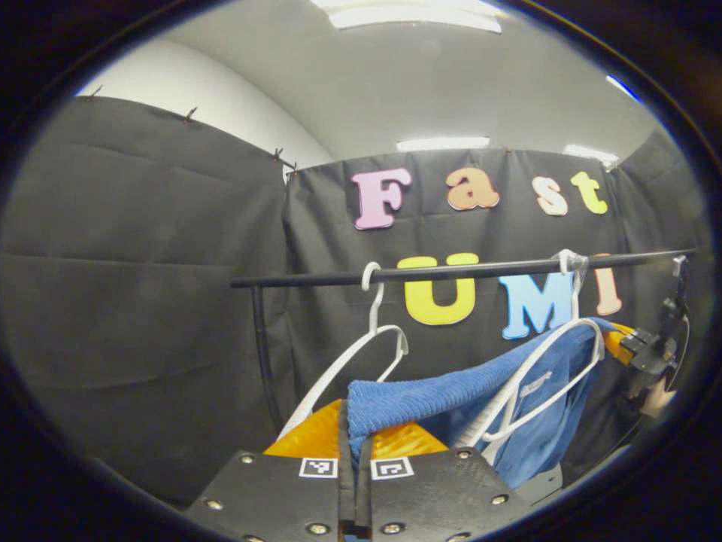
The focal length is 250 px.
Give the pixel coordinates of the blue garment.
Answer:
[442,395]

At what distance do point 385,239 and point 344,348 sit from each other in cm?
54.9

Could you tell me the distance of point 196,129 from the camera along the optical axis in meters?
0.687

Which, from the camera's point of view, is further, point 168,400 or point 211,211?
point 211,211

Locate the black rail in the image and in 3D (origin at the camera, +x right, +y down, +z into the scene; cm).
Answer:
(457, 269), at (10.7, -0.2, 25.1)

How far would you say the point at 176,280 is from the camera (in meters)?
0.580

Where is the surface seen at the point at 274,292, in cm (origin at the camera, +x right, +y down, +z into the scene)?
(-34.9, 9.8, 92.6)

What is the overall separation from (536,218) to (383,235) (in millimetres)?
726

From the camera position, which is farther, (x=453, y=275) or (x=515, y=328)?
(x=515, y=328)

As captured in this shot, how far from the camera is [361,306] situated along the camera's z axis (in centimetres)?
96.2

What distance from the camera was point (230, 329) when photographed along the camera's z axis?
0.717 m

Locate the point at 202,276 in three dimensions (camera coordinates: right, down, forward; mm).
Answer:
(-524, 19, 673)

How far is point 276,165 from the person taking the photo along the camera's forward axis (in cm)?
115.9

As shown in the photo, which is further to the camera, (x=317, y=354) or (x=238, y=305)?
(x=317, y=354)

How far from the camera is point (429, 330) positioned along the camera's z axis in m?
0.897

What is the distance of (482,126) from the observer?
209.0 centimetres

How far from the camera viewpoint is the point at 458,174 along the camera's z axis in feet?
3.230

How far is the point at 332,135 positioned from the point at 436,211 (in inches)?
86.67
